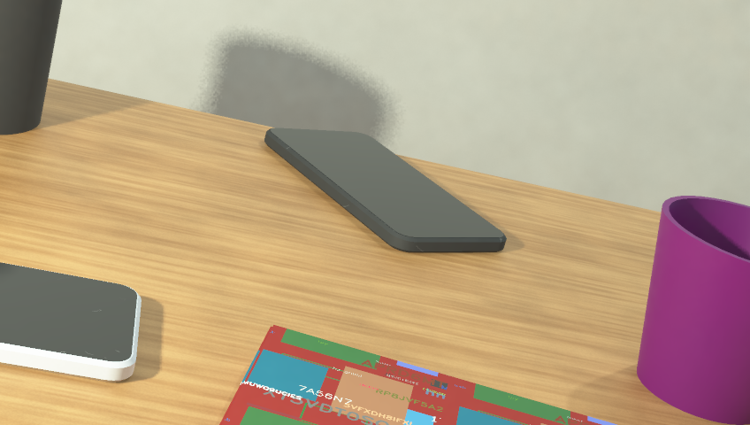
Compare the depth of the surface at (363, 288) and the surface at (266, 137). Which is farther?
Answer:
Of the surface at (363, 288) and the surface at (266, 137), the one sitting further away is the surface at (266, 137).
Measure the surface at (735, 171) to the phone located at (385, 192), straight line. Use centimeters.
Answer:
The 3D distance between the surface at (735, 171) and the phone located at (385, 192) comes to 52.5 centimetres.
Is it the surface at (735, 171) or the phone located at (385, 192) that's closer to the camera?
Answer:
Of the surface at (735, 171) and the phone located at (385, 192), the camera is closer to the phone located at (385, 192).
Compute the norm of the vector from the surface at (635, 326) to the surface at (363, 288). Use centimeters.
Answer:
The estimated distance from the surface at (363, 288) to the surface at (635, 326) is 13.8 centimetres.
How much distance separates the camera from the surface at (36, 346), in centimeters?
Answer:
From the viewpoint of this photo, the surface at (36, 346) is 51.7 centimetres away.
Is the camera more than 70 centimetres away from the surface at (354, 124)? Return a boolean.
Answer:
true
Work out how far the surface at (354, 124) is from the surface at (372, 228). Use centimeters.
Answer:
The straight-line distance between the surface at (354, 124) and the surface at (372, 228) is 44.3 centimetres.
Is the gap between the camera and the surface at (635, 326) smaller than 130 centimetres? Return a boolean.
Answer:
true
